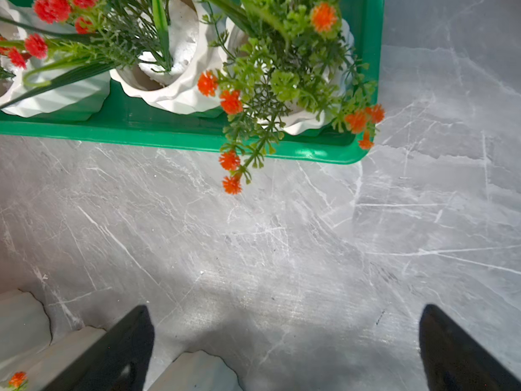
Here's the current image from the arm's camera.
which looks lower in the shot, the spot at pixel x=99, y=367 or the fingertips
In the shot, the spot at pixel x=99, y=367 appears lower than the fingertips.

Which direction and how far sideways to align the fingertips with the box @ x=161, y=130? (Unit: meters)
Close to 0.097 m left.

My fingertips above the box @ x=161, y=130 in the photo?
No.

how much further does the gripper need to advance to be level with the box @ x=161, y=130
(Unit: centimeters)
Looks like 14.2 cm.

